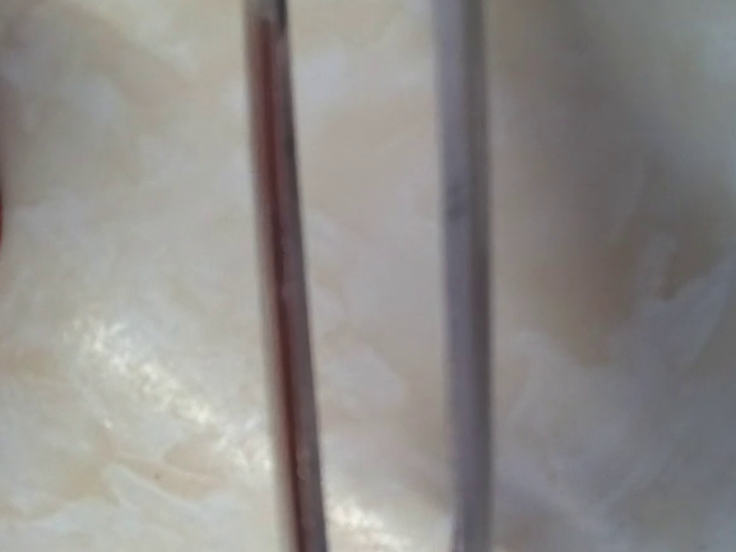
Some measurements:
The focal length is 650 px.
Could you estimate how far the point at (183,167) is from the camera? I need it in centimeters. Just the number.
12.0
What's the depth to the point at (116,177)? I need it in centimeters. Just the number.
12.2
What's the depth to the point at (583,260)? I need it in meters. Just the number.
0.112
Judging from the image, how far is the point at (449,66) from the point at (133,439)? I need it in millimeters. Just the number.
97
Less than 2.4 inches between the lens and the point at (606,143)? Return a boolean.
false
